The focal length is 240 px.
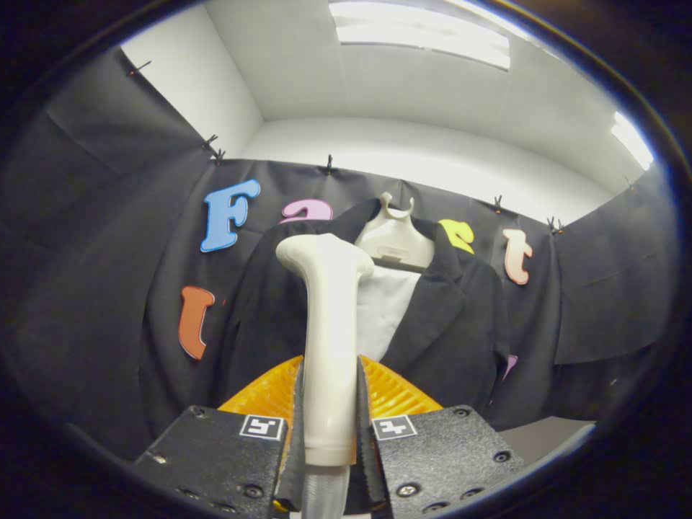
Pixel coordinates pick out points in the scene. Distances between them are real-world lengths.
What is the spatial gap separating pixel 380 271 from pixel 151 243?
2.637 ft

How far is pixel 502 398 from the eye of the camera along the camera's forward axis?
0.632 metres

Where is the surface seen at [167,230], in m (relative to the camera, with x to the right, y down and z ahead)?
(-0.665, -0.136, 0.697)

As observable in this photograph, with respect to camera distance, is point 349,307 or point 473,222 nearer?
point 349,307

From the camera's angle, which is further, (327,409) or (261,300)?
(261,300)

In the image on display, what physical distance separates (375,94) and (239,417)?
2097 millimetres

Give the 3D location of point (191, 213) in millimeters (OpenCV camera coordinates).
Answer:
(-621, -225, 793)

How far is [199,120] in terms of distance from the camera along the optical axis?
3.609 ft

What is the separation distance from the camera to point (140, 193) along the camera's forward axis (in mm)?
562

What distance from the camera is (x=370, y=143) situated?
1449mm

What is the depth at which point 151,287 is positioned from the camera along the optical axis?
0.620m

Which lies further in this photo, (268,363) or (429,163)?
(429,163)

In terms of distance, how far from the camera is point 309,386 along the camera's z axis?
10.1 centimetres

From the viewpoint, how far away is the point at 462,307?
0.283m

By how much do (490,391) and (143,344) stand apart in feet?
3.328

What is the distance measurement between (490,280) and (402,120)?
1.864 m

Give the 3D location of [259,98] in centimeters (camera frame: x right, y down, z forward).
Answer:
(-74.8, -170.3, 154.8)

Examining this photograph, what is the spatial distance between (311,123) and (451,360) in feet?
6.802

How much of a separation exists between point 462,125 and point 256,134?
1721 millimetres

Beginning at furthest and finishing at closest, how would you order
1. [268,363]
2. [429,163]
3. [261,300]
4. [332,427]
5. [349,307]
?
[429,163], [261,300], [268,363], [349,307], [332,427]

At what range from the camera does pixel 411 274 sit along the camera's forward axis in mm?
308

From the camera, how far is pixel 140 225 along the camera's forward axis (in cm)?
57.8

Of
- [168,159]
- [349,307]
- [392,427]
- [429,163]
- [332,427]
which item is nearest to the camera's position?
[392,427]
